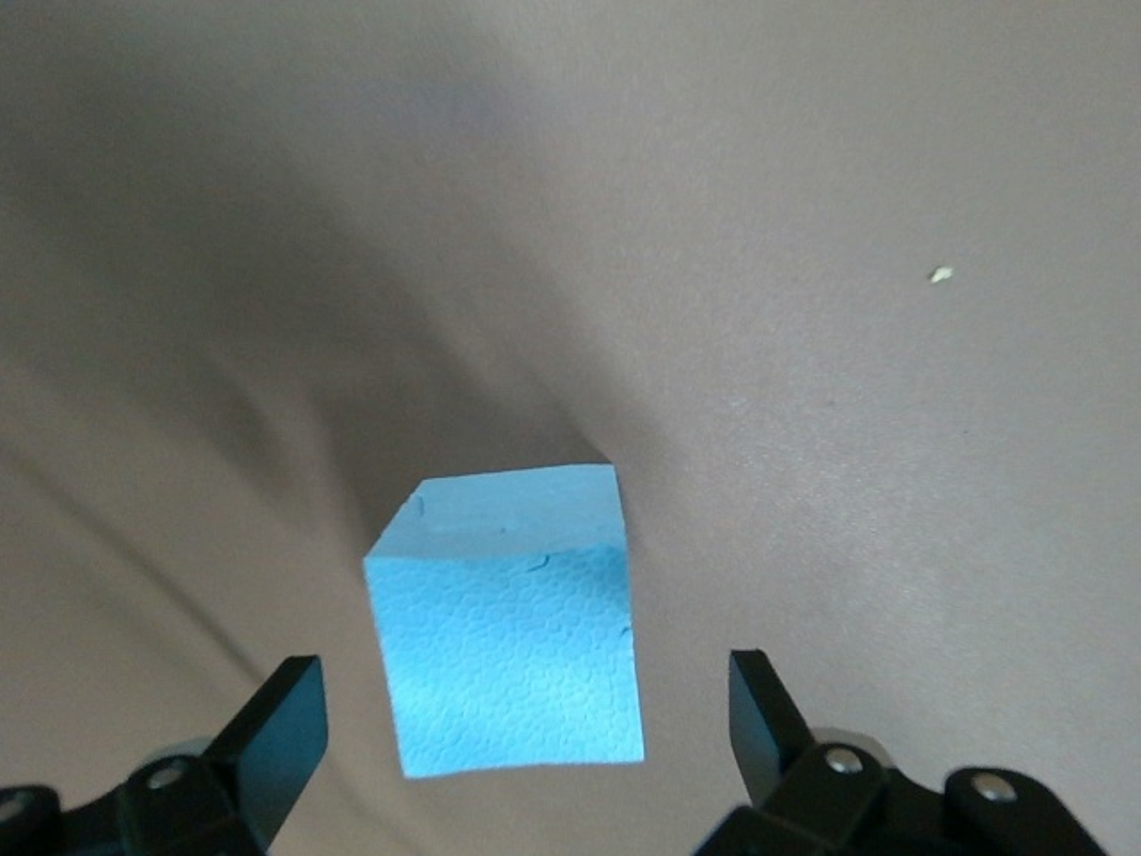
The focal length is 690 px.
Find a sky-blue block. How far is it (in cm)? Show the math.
Position in the image: (496, 575)
Endpoints: (379, 633), (629, 611)
Size in pixels = √((629 − 379)² + (633 − 611)²) = 251 px
Actual size ≈ 5.7 cm
Distance = focal length × actual size ÷ size in pixels = 690 × 5.7 ÷ 251 = 15.7 cm
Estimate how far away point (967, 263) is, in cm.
20.0
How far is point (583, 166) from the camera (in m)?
0.195
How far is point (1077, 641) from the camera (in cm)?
22.5
